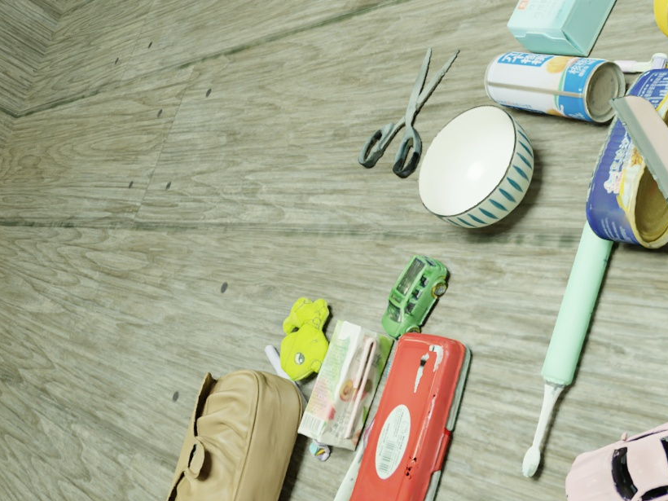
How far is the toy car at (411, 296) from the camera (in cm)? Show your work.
Edge pixels: (437, 260), (389, 335)
Actual size parallel to the image plane ~ 9.0 cm
Size in the image = sqrt((437 - 389)**2 + (335 - 260)**2) = 89 px
Focal length ~ 750 px
Depth = focal length * actual size / size in the image = 750 * 9.0 / 89 = 75.8 cm
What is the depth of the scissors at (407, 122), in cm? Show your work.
Edge pixels: (455, 52), (409, 175)
Actual size parallel to the image plane ~ 15.4 cm
Size in the image = sqrt((455 - 409)**2 + (175 - 52)**2) = 131 px
Depth = focal length * actual size / size in the image = 750 * 15.4 / 131 = 88.2 cm
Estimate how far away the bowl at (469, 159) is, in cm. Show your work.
Edge pixels: (478, 106), (478, 227)
Actual size parallel to the image plane ~ 11.6 cm
Size in the image = 227 - 106 = 121 px
Depth = focal length * actual size / size in the image = 750 * 11.6 / 121 = 71.9 cm
